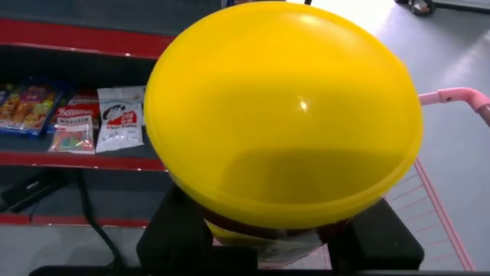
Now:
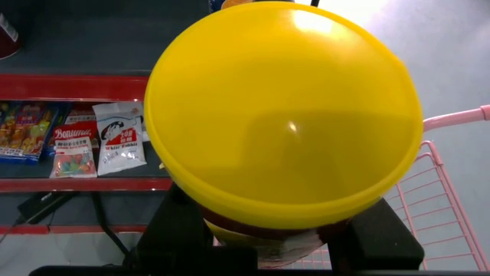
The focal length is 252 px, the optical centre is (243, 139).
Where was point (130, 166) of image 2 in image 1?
[128, 146]
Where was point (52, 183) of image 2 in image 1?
[49, 157]
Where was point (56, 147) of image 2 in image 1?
[57, 124]
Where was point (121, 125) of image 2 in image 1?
[123, 108]
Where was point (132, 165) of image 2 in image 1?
[130, 144]
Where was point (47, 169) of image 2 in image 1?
[46, 144]
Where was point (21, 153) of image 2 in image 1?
[22, 127]
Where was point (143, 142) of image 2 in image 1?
[142, 126]
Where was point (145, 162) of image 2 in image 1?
[142, 143]
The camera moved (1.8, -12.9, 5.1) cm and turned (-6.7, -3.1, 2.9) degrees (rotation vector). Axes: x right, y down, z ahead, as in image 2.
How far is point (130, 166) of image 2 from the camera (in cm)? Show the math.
Match in image 1: (128, 146)
Lens distortion: small
With the camera's turn undone = (128, 146) rotated by (6.7, 3.1, -2.9) degrees = (144, 122)
Shift in y = 122 - 166 = -44 px
Pixels from centre = 122 - 139 = -17 px
Depth = (focal length · move down - pixels from centre · move ahead) / shift = (252 · (-12.9) - (-17) · 5.1) / (-44) = (-3250.8 - (-86.7)) / (-44) = -3164.1 / (-44) = 71.9 cm
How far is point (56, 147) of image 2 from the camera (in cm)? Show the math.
Match in image 1: (57, 124)
Lens distortion: small
With the camera's turn undone = (57, 124) rotated by (6.7, 3.1, -2.9) degrees = (74, 104)
Shift in y = 104 - 147 = -43 px
Pixels from centre = 104 - 139 = -35 px
Depth = (focal length · move down - pixels from centre · move ahead) / shift = (252 · (-12.9) - (-35) · 5.1) / (-43) = (-3250.8 - (-178.5)) / (-43) = -3072.3 / (-43) = 71.4 cm
